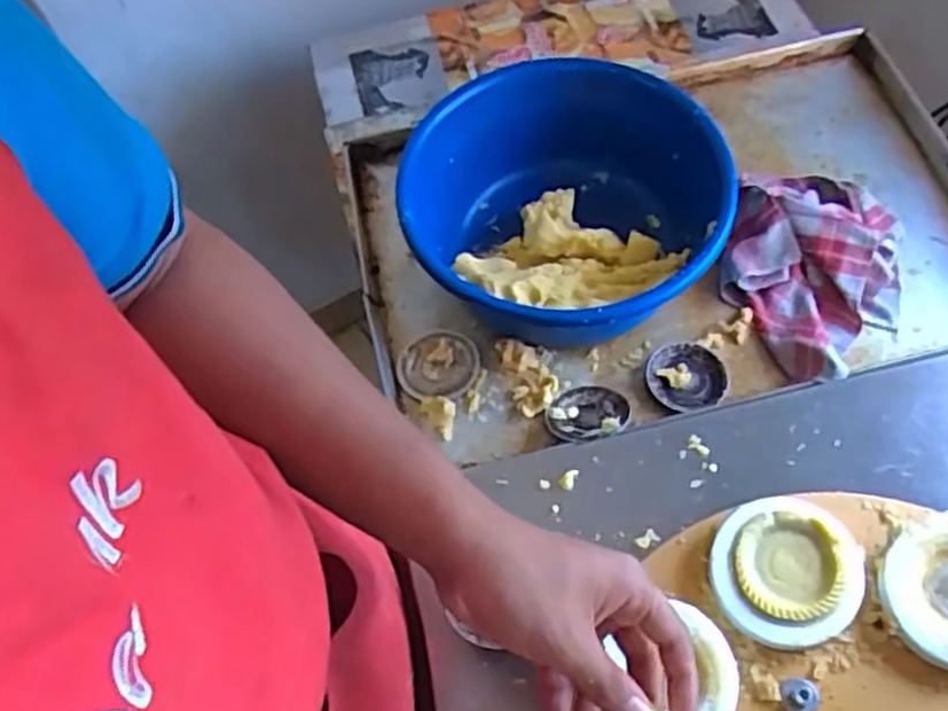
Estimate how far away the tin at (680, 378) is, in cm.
75.9
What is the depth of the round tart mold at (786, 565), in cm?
55.4
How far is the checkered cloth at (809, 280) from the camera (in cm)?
78.8
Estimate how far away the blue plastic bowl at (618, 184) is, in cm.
77.7
